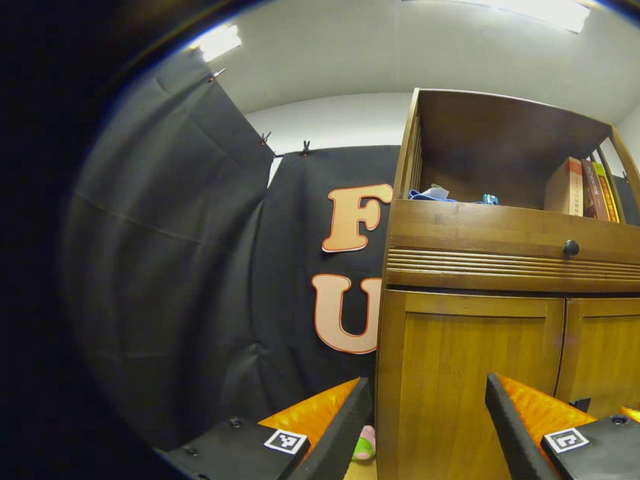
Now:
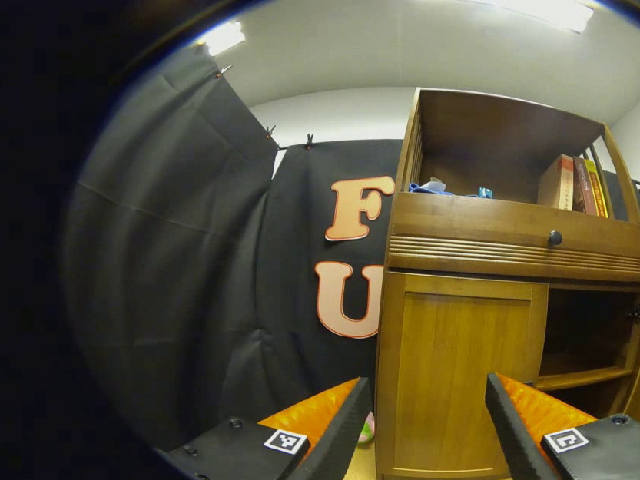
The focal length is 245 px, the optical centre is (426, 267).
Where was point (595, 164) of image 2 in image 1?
[603, 167]
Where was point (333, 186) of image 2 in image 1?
[330, 194]
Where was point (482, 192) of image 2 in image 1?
[487, 199]
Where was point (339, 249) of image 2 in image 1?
[337, 260]
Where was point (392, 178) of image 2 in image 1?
[391, 185]
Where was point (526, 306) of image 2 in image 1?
[541, 324]
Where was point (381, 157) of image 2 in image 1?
[379, 163]
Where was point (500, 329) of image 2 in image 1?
[512, 351]
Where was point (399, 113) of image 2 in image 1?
[397, 119]
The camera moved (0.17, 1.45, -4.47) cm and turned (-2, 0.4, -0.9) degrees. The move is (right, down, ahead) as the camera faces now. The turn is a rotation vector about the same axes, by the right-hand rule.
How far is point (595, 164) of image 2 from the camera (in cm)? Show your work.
Match in image 1: (603, 167)
Lens distortion: too large to triangulate
Depth ~ 59.2 cm
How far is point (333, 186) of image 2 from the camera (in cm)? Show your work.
Match in image 1: (330, 194)
Lens distortion: too large to triangulate
Depth ~ 96.8 cm
